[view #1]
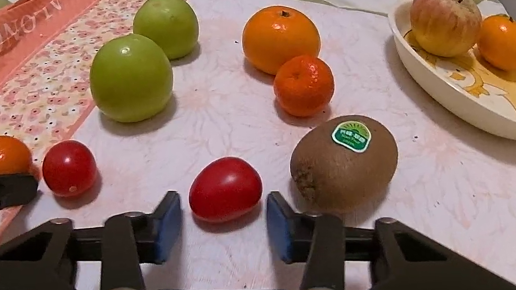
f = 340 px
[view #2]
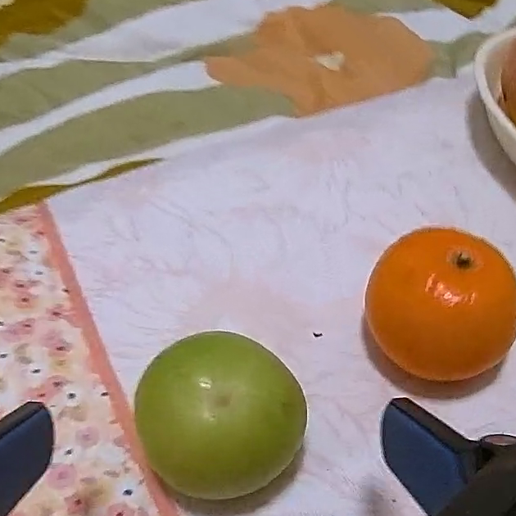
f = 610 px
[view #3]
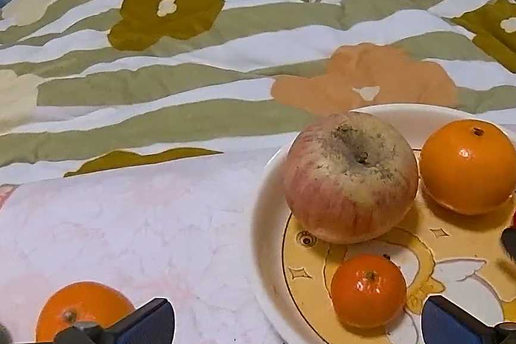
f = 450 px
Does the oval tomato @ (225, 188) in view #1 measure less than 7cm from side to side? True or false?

True

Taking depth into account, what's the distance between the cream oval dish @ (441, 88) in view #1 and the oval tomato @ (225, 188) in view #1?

Around 16.6cm

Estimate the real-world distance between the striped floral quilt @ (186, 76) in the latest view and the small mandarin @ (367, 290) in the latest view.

Around 59.9cm

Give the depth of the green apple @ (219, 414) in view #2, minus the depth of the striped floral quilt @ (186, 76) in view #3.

-53.5cm

